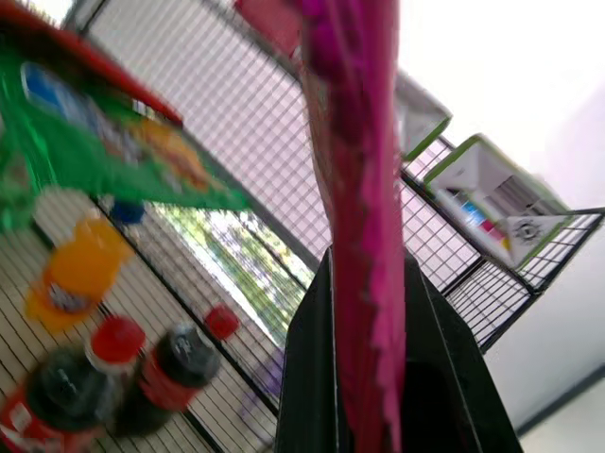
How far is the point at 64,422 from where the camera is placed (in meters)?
0.24

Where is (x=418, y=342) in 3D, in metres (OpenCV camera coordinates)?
(0.021, 0.021, 0.065)

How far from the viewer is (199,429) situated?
37.3 cm

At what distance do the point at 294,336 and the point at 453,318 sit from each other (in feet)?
0.10

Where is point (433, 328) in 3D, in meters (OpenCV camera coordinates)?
(0.025, 0.019, 0.067)

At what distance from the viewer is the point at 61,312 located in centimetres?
35.3

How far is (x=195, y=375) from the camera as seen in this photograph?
1.030ft

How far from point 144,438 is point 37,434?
11.1cm

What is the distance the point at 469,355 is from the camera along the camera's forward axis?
6.4 cm

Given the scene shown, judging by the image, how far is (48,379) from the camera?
233 mm

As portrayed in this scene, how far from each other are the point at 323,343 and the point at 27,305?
0.39 m

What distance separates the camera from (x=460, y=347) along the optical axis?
0.212 feet

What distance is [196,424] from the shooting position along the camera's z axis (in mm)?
375
